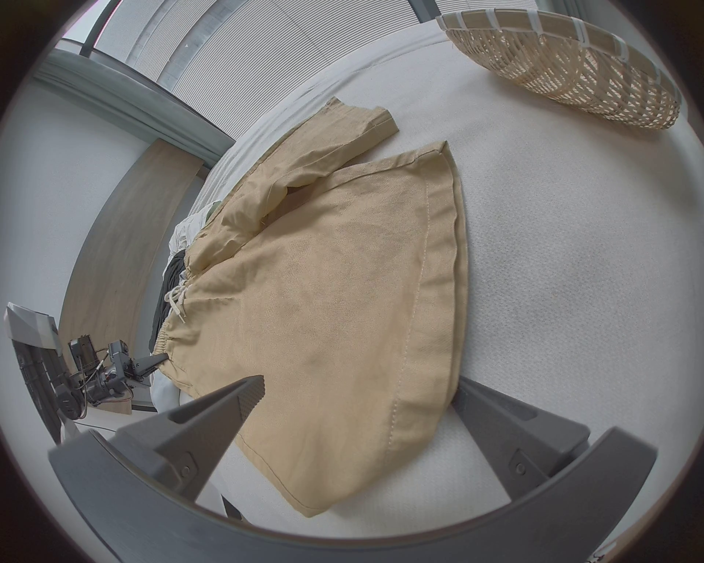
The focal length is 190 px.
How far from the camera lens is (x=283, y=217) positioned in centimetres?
19.1

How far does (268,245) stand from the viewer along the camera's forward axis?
19.1 centimetres

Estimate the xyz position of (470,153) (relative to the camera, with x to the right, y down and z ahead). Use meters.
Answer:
(0.082, -0.088, 0.102)

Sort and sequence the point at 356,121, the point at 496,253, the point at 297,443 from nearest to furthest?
the point at 496,253, the point at 297,443, the point at 356,121

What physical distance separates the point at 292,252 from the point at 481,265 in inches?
6.04

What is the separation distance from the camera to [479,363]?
0.076 meters

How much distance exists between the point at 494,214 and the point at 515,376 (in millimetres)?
84

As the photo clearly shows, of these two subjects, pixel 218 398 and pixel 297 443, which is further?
pixel 297 443

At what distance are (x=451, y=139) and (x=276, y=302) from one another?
204 mm

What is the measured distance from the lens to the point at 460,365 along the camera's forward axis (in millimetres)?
80

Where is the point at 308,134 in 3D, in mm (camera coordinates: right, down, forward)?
(-70, -235, 252)

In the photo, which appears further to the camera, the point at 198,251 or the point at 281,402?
the point at 198,251

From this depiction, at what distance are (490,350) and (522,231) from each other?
0.209 feet

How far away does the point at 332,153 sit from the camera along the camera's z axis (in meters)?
0.158

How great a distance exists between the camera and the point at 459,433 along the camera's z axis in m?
0.069

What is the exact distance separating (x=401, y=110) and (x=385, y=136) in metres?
0.053

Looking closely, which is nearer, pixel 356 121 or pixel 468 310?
pixel 468 310

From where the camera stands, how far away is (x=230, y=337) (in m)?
0.204

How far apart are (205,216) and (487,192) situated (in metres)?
0.577

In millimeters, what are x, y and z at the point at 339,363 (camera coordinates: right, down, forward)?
(-8, 53, 118)

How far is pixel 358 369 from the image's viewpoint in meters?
0.110

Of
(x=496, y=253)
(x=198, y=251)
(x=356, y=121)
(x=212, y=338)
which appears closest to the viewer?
(x=496, y=253)

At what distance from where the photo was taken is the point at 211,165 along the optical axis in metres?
0.987
